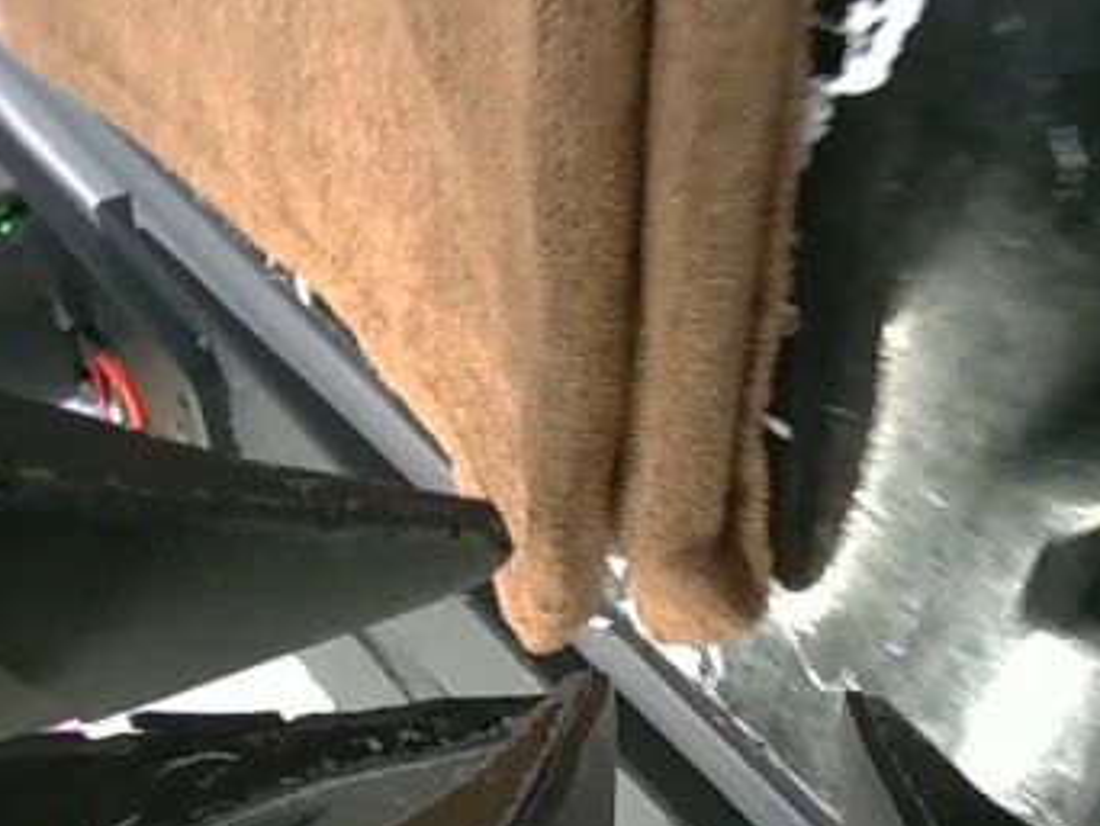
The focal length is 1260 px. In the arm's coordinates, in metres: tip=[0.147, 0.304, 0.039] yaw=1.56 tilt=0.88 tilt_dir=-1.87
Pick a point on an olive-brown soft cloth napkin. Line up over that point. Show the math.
Olive-brown soft cloth napkin: pixel (455, 24)
Going straight down, the gripper lands at: (884, 609)
Gap right in the image ≈ -0.072 m
Gap up in the image ≈ 0.061 m
Image right, in the arm's axes = (cos(yaw), sin(yaw)) = (cos(1.56), sin(1.56)) = (0.011, 1.000)
Image up, in the arm's axes = (-sin(yaw), cos(yaw)) = (-1.000, 0.011)
Move = gap right × image right + gap up × image up = -0.072 × (0.011, 1.000) + 0.061 × (-1.000, 0.011) = (-0.062, -0.071) m
Goal = tip + move = (0.147, 0.304) + (-0.062, -0.071) = (0.085, 0.233) m
Length of the move = √((-0.062)² + (-0.071)²) = 0.094 m
Lined up before the move (within 0.02 m)? 0.094 ≥ 0.02, so no
